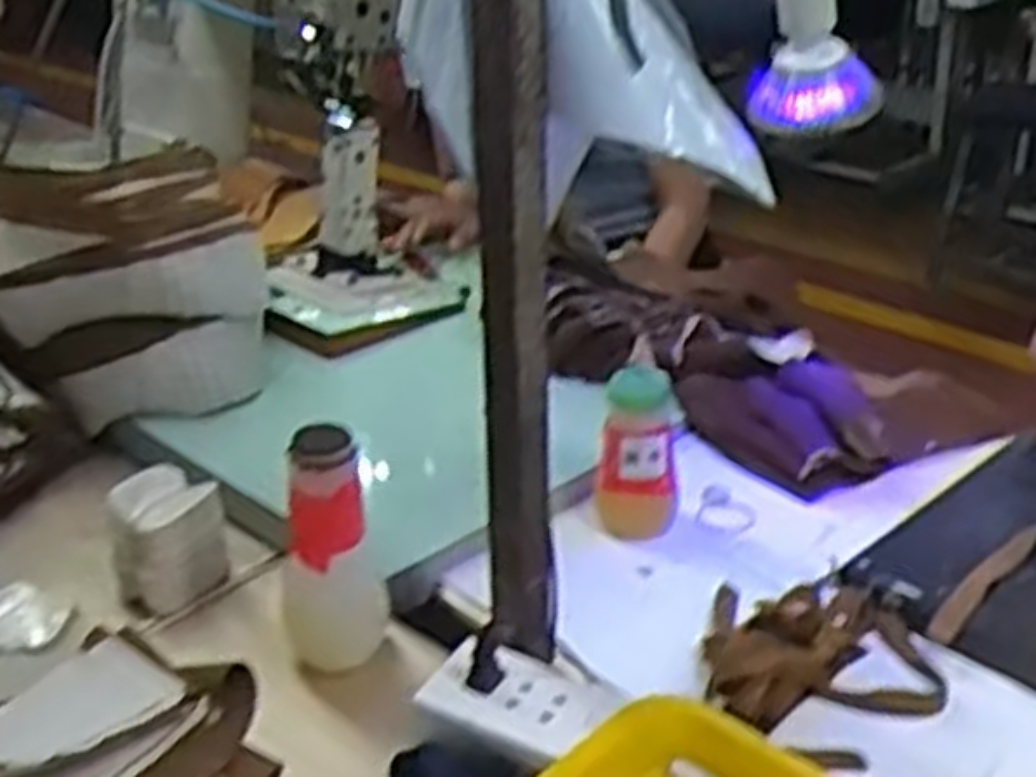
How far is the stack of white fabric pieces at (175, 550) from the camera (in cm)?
96.3
